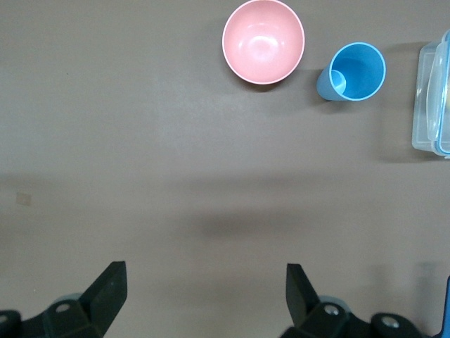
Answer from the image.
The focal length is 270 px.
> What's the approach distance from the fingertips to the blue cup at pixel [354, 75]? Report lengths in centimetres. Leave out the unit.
32.7
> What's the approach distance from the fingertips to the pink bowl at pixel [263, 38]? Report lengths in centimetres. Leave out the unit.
34.6
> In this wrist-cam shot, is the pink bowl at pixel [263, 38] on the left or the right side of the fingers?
right
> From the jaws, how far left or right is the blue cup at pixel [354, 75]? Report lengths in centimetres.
23.5 right
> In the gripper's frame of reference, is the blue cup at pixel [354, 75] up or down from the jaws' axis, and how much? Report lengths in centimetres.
18.7 up
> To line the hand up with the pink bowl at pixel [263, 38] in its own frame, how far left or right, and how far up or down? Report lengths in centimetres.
7.9 right, 25.4 up
